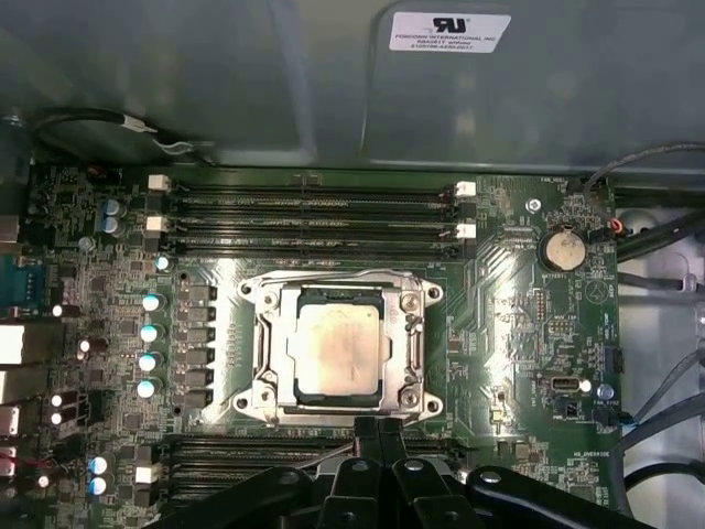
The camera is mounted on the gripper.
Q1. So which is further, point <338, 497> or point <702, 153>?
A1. Looks like point <702, 153>.

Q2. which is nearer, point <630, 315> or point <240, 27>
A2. It looks like point <240, 27> is nearer.

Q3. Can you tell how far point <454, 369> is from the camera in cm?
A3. Somewhere near 21.8 cm.

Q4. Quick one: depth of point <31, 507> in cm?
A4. I'd say 20.8 cm.

